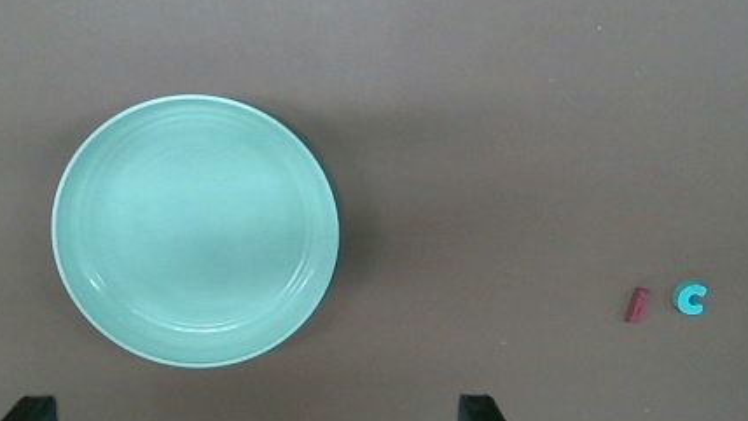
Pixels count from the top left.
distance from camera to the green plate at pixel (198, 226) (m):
0.489
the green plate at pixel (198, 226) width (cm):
19.7
